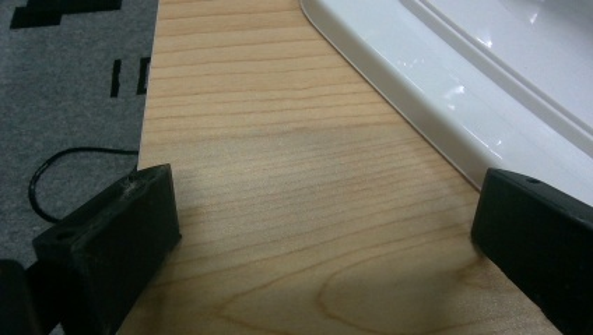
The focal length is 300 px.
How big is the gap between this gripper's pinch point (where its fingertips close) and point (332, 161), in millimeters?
11

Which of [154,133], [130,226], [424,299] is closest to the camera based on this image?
[130,226]

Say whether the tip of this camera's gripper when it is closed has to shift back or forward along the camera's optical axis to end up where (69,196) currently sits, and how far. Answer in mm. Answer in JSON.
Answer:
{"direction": "forward", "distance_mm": 637}

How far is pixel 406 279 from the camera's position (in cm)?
9.3

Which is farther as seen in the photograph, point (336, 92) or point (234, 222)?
point (336, 92)

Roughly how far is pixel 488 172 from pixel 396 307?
1.84 inches

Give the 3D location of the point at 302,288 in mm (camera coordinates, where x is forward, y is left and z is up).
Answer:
(92, -2, -37)

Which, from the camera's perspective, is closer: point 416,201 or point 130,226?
point 130,226

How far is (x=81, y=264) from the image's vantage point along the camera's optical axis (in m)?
0.053

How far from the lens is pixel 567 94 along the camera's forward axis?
4.76 inches

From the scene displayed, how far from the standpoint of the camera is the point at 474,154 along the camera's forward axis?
4.03 inches

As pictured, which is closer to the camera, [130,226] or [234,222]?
[130,226]

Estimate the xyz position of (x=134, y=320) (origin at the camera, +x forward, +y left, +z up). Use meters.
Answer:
(0.088, 0.047, -0.045)

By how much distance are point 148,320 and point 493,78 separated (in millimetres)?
149

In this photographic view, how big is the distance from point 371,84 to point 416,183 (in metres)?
0.045

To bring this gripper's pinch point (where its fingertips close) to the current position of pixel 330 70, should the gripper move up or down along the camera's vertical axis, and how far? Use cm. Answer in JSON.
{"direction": "up", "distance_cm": 4.8}

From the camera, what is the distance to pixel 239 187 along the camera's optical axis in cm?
10.6

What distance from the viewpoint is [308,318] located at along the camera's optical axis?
0.291 feet

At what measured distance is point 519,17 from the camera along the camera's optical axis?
139mm

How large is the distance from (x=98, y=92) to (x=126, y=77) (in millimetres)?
89

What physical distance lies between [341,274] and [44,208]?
0.906 metres

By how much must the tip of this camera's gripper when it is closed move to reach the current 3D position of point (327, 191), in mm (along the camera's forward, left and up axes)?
(-8, -1, -1)

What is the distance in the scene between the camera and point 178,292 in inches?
3.61

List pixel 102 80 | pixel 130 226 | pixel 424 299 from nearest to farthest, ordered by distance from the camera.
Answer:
pixel 130 226
pixel 424 299
pixel 102 80

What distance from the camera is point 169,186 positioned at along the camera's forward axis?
80 millimetres

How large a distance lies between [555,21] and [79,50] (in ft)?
3.851

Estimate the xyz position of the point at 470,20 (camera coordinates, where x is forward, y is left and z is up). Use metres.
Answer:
(0.138, -0.079, 0.068)
